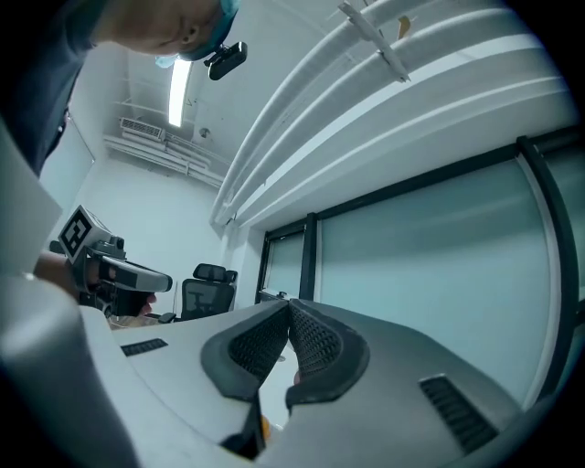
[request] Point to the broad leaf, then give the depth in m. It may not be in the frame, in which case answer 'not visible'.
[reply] not visible
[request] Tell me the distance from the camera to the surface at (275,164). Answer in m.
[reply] 1.028 m.
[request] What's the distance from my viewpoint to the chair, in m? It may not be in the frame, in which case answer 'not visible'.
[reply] 1.171 m.
